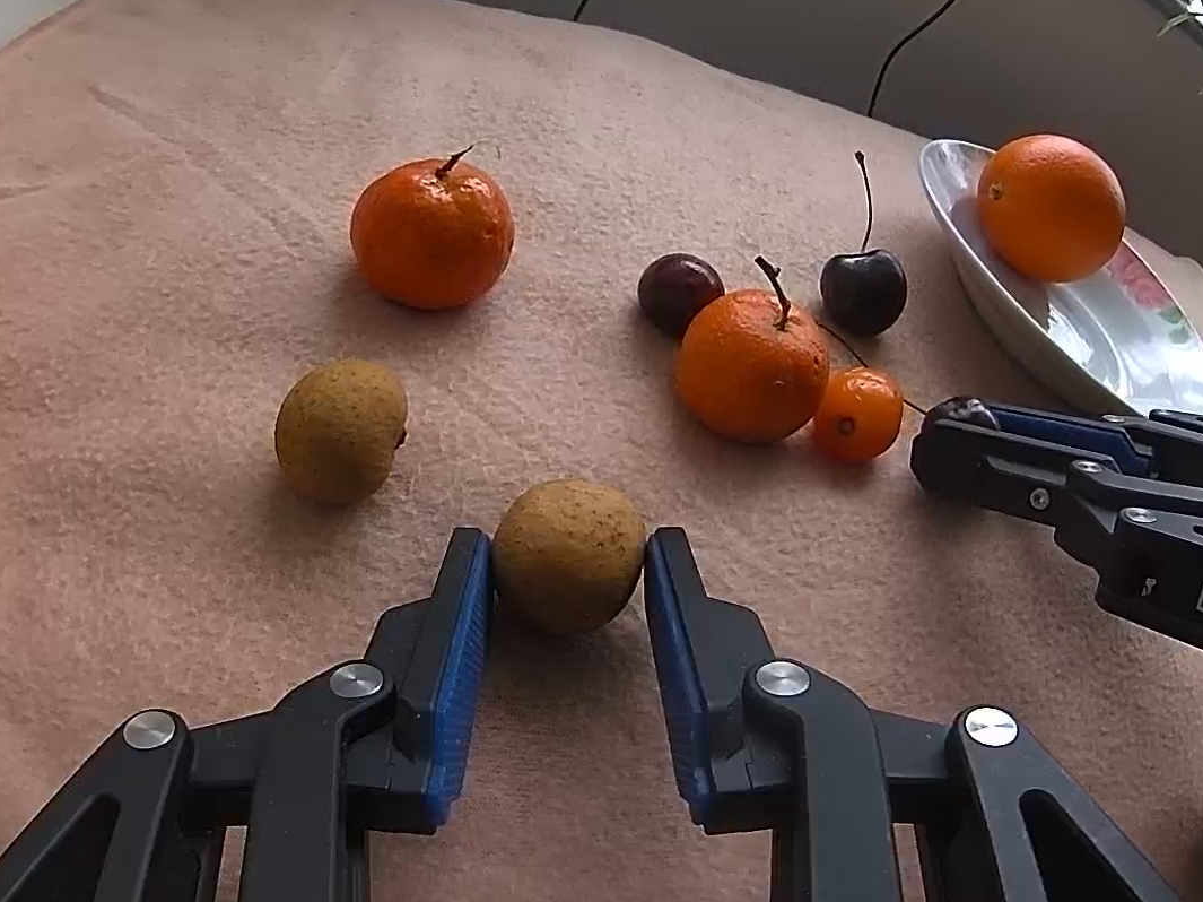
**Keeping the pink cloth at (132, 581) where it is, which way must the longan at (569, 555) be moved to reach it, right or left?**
left

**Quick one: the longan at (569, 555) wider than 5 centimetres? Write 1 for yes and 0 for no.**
0

